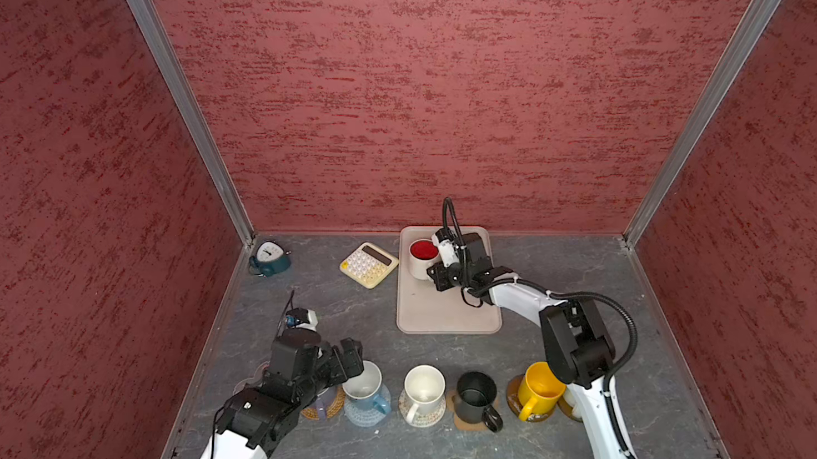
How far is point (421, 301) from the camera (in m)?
1.092
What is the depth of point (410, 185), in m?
1.120
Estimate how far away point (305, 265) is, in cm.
117.0
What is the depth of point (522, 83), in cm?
89.7
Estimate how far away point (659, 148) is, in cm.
103.7
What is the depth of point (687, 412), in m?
0.908
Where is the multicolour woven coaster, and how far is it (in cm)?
(422, 419), 87.5 cm
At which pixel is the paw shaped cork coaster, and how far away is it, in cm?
(461, 427), 86.5 cm
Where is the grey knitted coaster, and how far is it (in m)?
(372, 417), 0.883 m
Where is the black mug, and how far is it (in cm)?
(475, 391), 90.1 cm
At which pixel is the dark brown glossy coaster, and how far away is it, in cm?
(512, 393), 91.5 cm
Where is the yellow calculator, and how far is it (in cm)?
(369, 264), 114.1 cm
